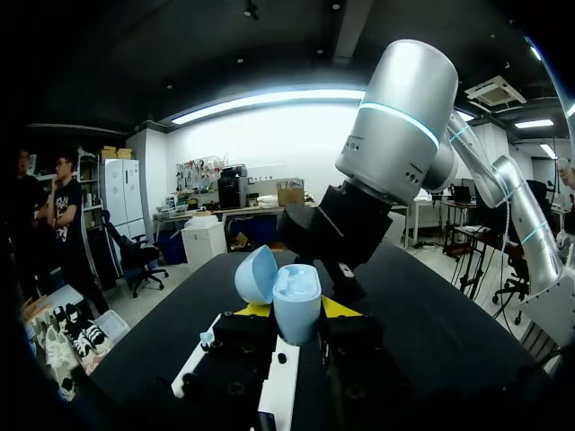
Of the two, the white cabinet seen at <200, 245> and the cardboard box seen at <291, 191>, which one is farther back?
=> The cardboard box
